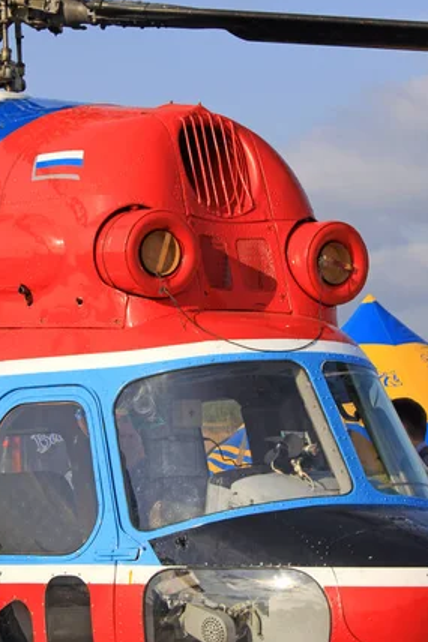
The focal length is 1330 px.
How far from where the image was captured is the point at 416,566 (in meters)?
5.37

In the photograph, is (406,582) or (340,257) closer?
(406,582)

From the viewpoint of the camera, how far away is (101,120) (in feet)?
22.5

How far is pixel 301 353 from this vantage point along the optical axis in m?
6.15

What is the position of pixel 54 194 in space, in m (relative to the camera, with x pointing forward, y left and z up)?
(6.52, 0.78, 0.62)

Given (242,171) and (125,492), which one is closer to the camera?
(125,492)

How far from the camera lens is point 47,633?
227 inches

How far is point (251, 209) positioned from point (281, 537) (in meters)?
1.94

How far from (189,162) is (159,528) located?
6.36 feet

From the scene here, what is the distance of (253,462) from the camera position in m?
6.02

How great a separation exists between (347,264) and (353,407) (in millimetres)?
884

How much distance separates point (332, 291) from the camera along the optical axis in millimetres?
6701

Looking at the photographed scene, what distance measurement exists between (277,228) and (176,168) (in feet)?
2.06

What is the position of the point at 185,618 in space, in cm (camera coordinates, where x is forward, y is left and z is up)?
(542, 12, -121)

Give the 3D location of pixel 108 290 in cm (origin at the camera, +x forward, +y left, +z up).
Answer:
(626, 49, 14)

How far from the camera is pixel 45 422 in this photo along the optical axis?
20.1ft

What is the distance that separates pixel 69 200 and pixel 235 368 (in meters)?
1.21

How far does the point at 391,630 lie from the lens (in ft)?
17.2

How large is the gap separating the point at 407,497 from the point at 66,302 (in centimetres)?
184

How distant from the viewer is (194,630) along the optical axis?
5.38 meters

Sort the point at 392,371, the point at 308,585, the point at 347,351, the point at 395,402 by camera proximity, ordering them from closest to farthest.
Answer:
the point at 308,585, the point at 347,351, the point at 395,402, the point at 392,371

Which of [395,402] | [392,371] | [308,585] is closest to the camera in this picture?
[308,585]
